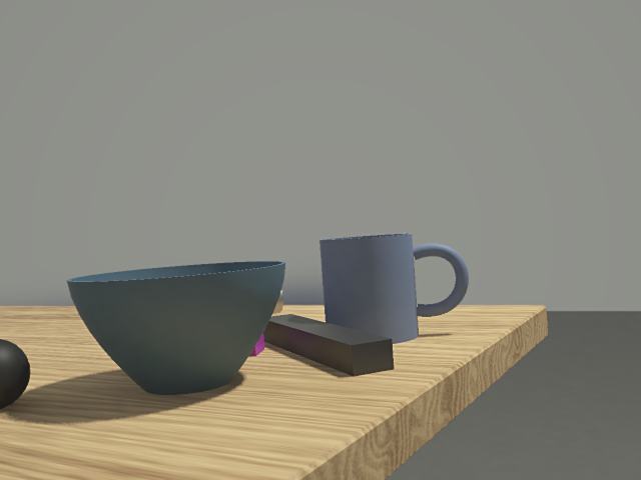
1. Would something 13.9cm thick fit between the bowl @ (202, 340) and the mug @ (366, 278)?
No
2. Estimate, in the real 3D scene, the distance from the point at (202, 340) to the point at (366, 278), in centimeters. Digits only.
16.1
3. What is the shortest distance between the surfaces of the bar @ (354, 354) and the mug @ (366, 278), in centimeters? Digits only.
0.8
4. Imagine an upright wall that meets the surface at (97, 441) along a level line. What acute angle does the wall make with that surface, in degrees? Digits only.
90
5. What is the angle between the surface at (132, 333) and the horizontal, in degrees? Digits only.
63
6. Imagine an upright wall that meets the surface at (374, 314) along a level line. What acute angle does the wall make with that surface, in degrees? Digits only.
0
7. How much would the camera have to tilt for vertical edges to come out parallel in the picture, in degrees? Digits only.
1
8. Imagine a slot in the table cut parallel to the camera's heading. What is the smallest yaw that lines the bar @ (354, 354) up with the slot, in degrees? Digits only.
24
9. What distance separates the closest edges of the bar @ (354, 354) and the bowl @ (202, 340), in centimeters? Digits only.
3.8
